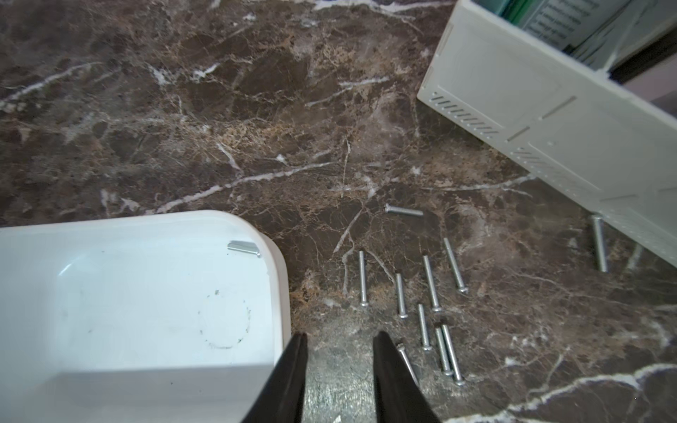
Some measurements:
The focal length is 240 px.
The range from the camera to pixel (274,401) is 2.5 inches.
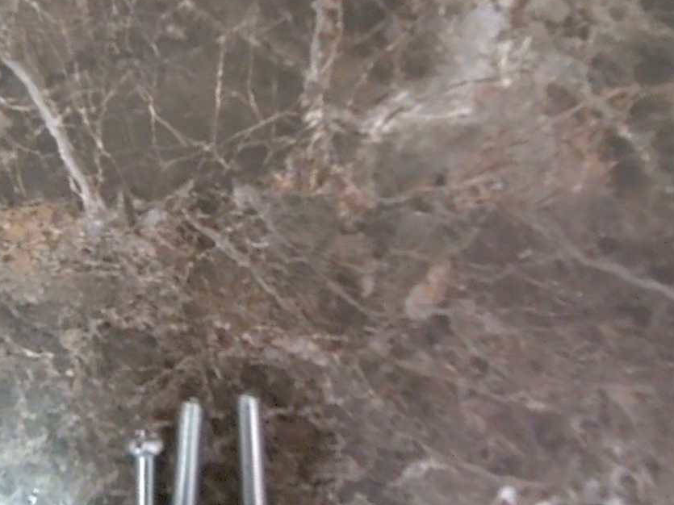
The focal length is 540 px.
The range from the camera to pixel (147,220) is 4.2 inches.
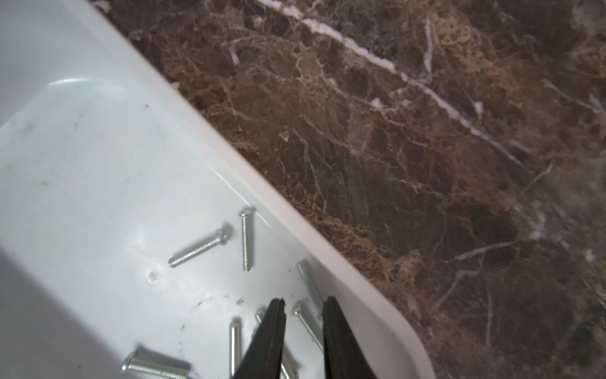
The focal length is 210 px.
The range from the camera to pixel (114,287) is 4.6 inches.
